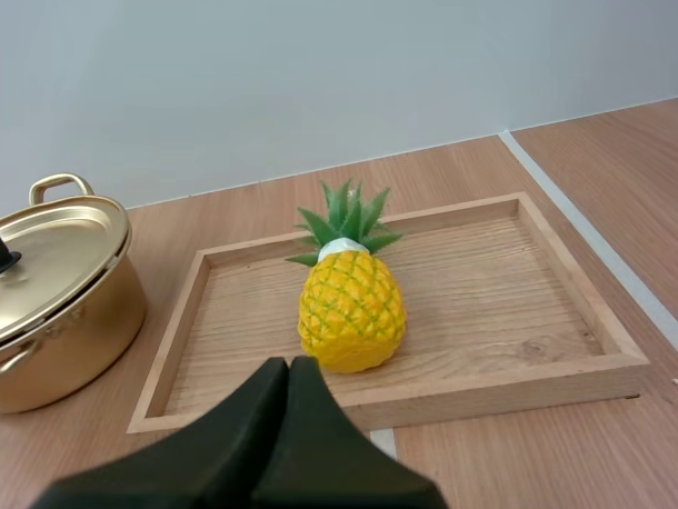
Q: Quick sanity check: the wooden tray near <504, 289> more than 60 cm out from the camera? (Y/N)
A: N
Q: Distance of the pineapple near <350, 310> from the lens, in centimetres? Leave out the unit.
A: 20.9
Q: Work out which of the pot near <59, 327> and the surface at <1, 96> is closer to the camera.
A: pot near <59, 327>
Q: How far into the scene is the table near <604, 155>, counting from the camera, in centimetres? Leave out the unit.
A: 38.0
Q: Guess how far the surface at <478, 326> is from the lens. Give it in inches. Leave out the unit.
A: 9.9
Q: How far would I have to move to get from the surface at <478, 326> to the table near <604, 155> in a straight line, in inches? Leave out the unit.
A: 9.4
